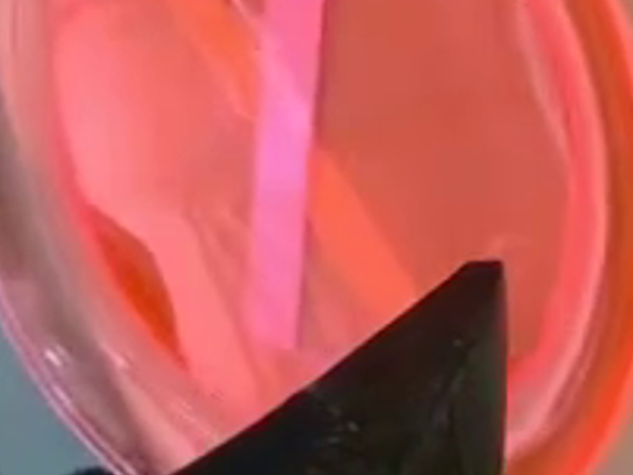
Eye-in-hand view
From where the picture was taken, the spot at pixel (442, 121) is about 15.8cm away.
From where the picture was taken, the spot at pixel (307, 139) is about 17.7cm away.
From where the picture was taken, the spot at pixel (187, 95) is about 19.1cm away.
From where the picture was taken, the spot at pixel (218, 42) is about 18.4cm away.
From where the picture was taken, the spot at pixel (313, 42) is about 17.1cm away.
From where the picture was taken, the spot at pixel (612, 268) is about 13.9cm away.
